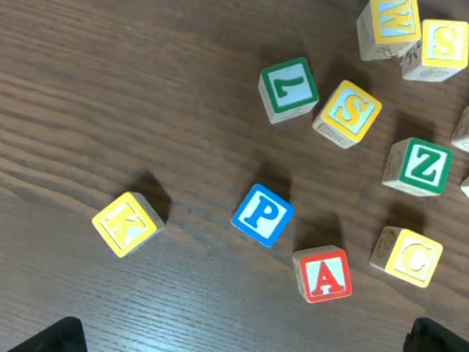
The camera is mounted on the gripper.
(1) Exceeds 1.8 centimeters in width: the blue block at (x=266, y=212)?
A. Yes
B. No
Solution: A
